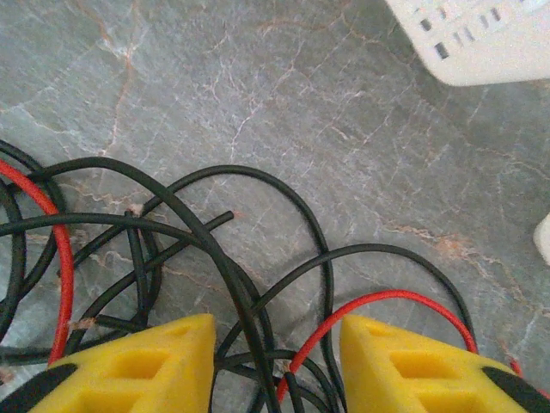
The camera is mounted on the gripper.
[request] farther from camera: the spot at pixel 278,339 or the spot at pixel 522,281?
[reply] It's the spot at pixel 522,281.
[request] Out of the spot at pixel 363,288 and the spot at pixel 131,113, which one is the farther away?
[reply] It would be the spot at pixel 363,288.
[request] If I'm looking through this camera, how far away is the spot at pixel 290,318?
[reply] Approximately 5.1 in.
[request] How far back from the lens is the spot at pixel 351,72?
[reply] The depth is 5.6 in.
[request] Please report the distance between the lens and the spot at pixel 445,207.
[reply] That's 6.0 in.
